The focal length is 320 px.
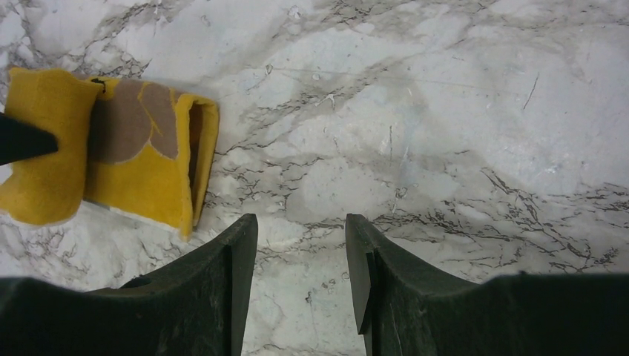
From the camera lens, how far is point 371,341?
0.302 ft

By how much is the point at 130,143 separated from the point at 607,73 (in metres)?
0.346

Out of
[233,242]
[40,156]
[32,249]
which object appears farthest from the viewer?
[32,249]

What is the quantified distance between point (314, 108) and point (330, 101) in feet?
0.044

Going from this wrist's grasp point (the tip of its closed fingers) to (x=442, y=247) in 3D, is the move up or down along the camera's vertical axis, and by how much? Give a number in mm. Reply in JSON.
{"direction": "down", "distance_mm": 24}

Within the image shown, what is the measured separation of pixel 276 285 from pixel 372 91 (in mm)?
163

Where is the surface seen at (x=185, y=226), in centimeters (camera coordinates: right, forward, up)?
(-11.2, 27.2, -3.9)

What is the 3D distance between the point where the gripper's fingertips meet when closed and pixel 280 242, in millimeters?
108

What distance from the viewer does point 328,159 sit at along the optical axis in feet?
0.762

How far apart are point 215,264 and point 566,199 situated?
189 mm

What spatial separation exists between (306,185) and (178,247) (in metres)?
0.144

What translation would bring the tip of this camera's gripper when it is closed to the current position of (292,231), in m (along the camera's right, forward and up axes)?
(-0.012, 0.097, -0.020)

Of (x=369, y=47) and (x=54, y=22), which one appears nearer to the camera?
(x=369, y=47)

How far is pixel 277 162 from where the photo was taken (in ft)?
0.816

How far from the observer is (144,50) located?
301 millimetres

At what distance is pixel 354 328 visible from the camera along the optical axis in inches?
9.03

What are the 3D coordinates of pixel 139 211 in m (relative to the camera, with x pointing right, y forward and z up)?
(-0.166, 0.298, -0.029)

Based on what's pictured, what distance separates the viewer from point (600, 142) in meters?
0.170

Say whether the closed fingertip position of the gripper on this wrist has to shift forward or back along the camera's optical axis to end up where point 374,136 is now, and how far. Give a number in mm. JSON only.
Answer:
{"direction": "forward", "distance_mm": 69}

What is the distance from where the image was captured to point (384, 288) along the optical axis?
78 millimetres

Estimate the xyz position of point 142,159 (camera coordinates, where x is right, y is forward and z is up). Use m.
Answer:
(-0.156, 0.287, 0.019)

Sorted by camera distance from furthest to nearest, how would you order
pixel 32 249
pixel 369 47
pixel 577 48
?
pixel 32 249
pixel 369 47
pixel 577 48

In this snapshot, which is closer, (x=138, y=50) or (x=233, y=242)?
(x=233, y=242)

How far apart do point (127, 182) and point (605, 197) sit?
14.01 inches

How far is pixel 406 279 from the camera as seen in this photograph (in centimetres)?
7.4

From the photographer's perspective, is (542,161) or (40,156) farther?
(40,156)

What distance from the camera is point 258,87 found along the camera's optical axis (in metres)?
0.253
